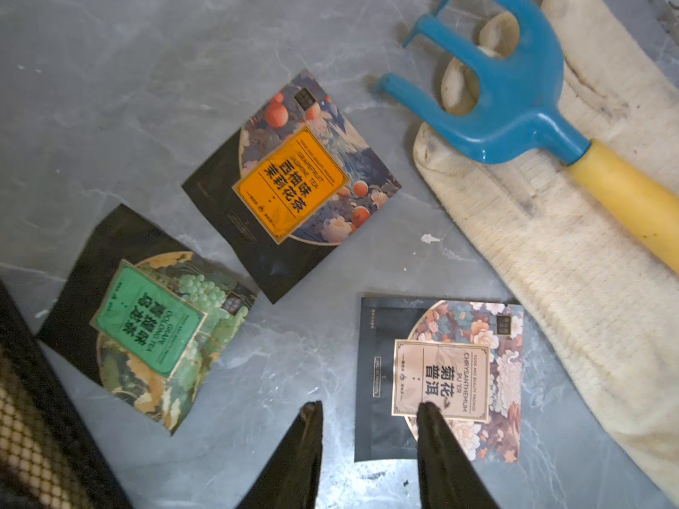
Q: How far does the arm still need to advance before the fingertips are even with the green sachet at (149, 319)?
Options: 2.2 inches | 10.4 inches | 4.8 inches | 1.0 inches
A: 2.2 inches
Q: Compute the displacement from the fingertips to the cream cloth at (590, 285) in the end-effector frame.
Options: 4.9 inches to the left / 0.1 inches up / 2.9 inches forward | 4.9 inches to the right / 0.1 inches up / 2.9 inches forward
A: 4.9 inches to the right / 0.1 inches up / 2.9 inches forward
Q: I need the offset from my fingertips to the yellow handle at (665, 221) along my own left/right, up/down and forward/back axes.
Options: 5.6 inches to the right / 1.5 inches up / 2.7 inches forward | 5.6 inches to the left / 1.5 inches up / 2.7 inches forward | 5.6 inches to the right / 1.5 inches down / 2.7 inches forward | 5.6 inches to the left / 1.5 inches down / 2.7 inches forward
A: 5.6 inches to the right / 1.5 inches up / 2.7 inches forward
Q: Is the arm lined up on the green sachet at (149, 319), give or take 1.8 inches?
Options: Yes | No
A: No
